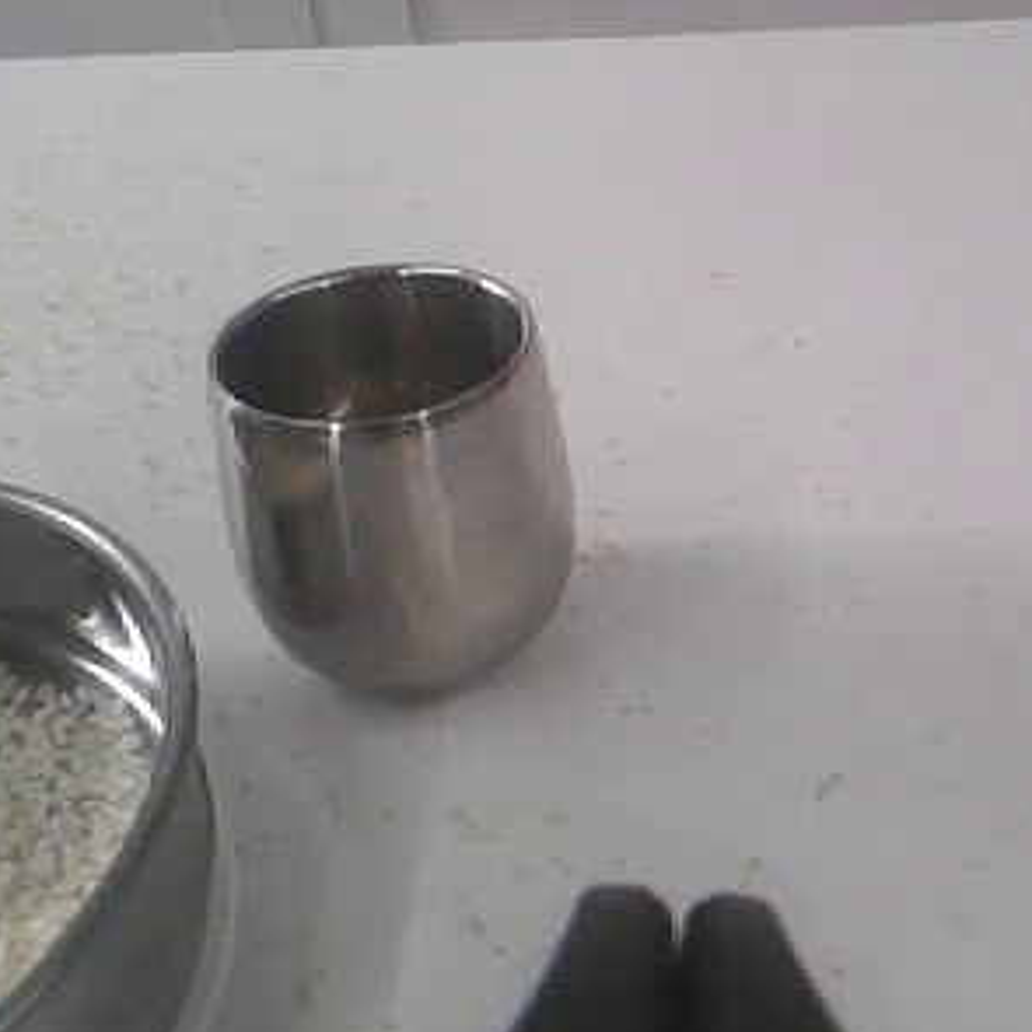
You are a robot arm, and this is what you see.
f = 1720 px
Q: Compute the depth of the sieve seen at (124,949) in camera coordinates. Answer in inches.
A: 11.4 in
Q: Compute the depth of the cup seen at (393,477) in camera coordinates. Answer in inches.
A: 13.8 in
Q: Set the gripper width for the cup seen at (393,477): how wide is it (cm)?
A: 7.5 cm
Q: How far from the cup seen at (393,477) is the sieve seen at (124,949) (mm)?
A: 108 mm
